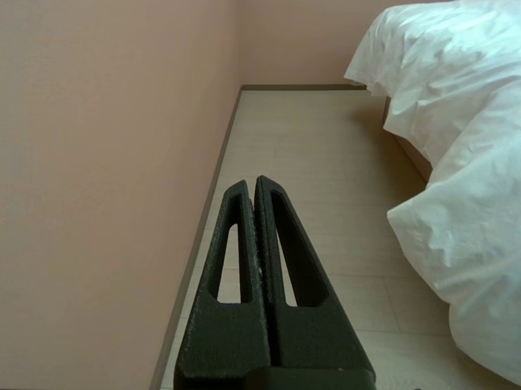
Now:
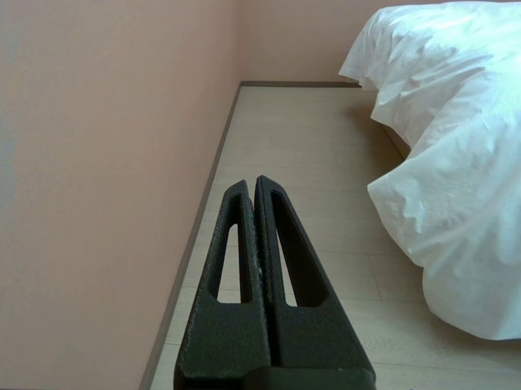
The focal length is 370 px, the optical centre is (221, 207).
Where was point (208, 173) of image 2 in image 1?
[208, 187]
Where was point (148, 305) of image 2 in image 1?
[140, 350]
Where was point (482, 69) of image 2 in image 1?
[519, 78]
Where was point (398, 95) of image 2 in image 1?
[415, 104]
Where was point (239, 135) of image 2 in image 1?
[241, 143]
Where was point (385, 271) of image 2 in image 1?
[402, 297]
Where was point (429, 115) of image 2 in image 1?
[454, 129]
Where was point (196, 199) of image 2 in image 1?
[195, 217]
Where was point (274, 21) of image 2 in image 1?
[276, 22]
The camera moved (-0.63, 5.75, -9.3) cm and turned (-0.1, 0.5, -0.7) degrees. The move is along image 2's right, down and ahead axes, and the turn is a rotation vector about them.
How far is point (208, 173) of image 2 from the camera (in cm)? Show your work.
Same point in image 1: (208, 187)
Lens distortion: small
Corrected for the turn = (208, 187) rotated by (0.1, -0.5, 0.7) degrees = (205, 186)
Parallax in y = 186 - 173 = 13 px
Pixels from centre = 186 - 207 = -21 px
Depth = (focal length * move down - pixels from centre * move ahead) / parallax = (370 * 5.75 - (-21) * (-9.3)) / 13 = (2127.5 - 195.3) / 13 = 1932.2 / 13 = 148.6 cm
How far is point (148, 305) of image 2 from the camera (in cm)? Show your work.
Same point in image 1: (140, 350)
Lens distortion: small
Corrected for the turn = (140, 350) rotated by (0.1, -0.5, 0.7) degrees = (135, 349)
Parallax in y = 349 - 305 = 44 px
Pixels from centre = 349 - 207 = 142 px
Depth = (focal length * move down - pixels from centre * move ahead) / parallax = (370 * 5.75 - 142 * (-9.3)) / 44 = (2127.5 - (-1320.6)) / 44 = 3448.1 / 44 = 78.4 cm
